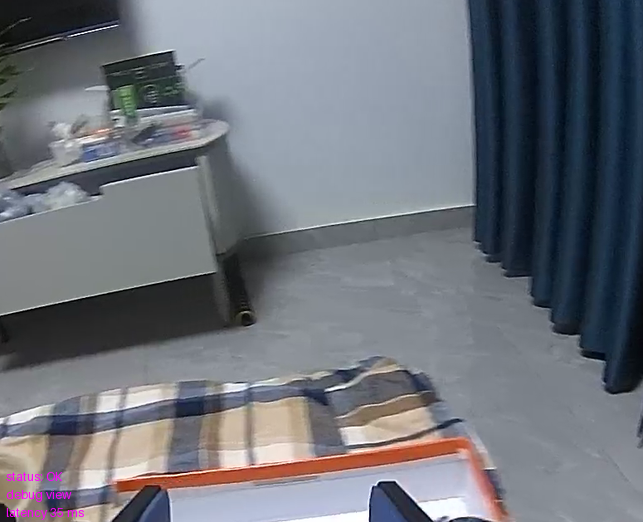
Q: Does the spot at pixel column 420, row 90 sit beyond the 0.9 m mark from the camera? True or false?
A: True.
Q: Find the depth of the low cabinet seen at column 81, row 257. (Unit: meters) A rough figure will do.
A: 1.2
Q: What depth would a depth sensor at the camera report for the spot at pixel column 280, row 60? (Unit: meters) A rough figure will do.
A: 1.6
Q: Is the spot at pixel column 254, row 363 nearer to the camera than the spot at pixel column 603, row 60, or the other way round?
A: spot at pixel column 603, row 60
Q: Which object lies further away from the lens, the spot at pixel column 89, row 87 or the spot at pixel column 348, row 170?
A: spot at pixel column 348, row 170
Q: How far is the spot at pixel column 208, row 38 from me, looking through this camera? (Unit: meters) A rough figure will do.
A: 1.5
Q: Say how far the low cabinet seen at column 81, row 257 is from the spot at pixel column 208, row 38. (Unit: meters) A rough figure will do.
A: 0.7
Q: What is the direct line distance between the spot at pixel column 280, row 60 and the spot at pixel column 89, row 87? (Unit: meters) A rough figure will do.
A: 0.5
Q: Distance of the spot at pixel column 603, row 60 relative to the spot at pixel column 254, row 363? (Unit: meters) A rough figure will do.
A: 0.9
